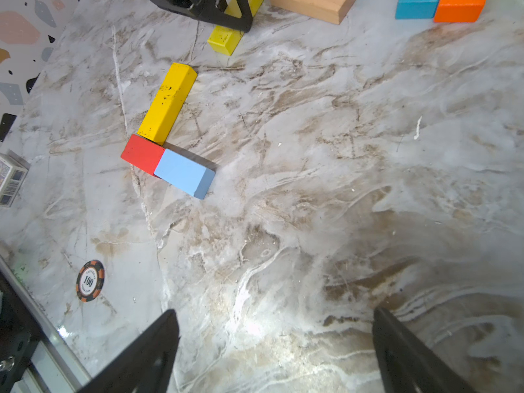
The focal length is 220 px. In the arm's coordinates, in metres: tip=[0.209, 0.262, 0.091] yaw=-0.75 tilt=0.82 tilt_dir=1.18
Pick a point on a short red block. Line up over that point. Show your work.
Short red block: at (142, 153)
Where the gripper would land: (314, 298)
Gap right in the picture ≈ -0.177 m
Gap up in the picture ≈ 0.129 m
Picture right, in the arm's axes = (cos(yaw), sin(yaw)) = (cos(-0.75), sin(-0.75)) = (0.732, -0.682)
Picture up, in the arm's axes = (-sin(yaw), cos(yaw)) = (0.682, 0.732)
Move = gap right × picture right + gap up × picture up = -0.177 × (0.732, -0.682) + 0.129 × (0.682, 0.732) = (-0.042, 0.215) m
Goal = tip + move = (0.209, 0.262) + (-0.042, 0.215) = (0.167, 0.477) m
Distance to move = √((-0.042)² + 0.215²) = 0.219 m
Lined up before the move (within 0.02 m)? 0.219 ≥ 0.02, so no
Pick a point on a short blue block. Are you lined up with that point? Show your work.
Short blue block: at (177, 169)
Where the gripper would land: (314, 298)
Gap right in the picture ≈ -0.126 m
Gap up in the picture ≈ 0.105 m
Picture right, in the arm's axes = (cos(yaw), sin(yaw)) = (cos(-0.75), sin(-0.75)) = (0.732, -0.682)
Picture up, in the arm's axes = (-sin(yaw), cos(yaw)) = (0.682, 0.732)
Move = gap right × picture right + gap up × picture up = -0.126 × (0.732, -0.682) + 0.105 × (0.682, 0.732) = (-0.021, 0.163) m
Goal = tip + move = (0.209, 0.262) + (-0.021, 0.163) = (0.188, 0.425) m
Distance to move = √((-0.021)² + 0.163²) = 0.164 m
Lined up (within 0.02 m)? 0.164 ≥ 0.02, so no
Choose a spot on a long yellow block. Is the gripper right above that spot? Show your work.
Long yellow block: at (160, 118)
Where the gripper would land: (314, 298)
Gap right in the picture ≈ -0.159 m
Gap up in the picture ≈ 0.166 m
Picture right, in the arm's axes = (cos(yaw), sin(yaw)) = (cos(-0.75), sin(-0.75)) = (0.732, -0.682)
Picture up, in the arm's axes = (-sin(yaw), cos(yaw)) = (0.682, 0.732)
Move = gap right × picture right + gap up × picture up = -0.159 × (0.732, -0.682) + 0.166 × (0.682, 0.732) = (-0.003, 0.230) m
Goal = tip + move = (0.209, 0.262) + (-0.003, 0.230) = (0.206, 0.492) m
Distance to move = √((-0.003)² + 0.230²) = 0.230 m
Lined up (within 0.02 m)? 0.230 ≥ 0.02, so no
